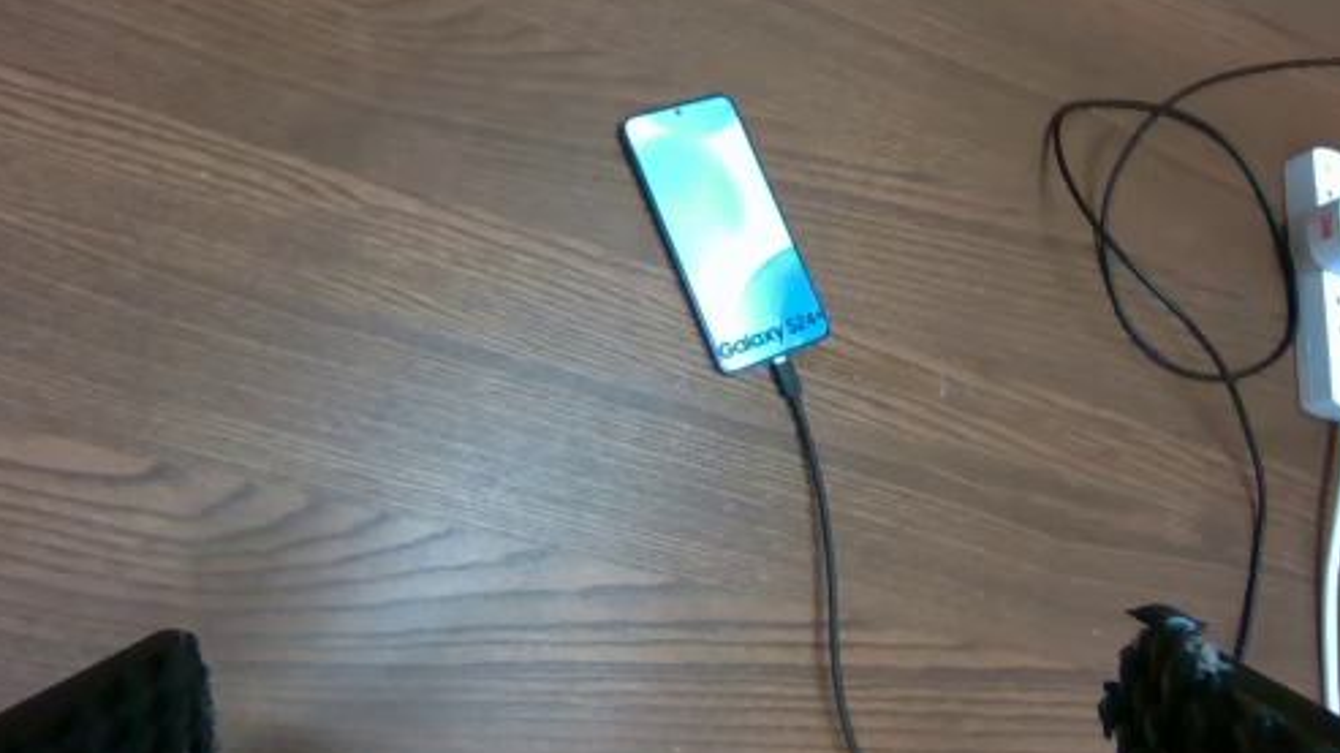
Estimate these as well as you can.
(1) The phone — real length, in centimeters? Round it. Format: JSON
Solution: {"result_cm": 15}
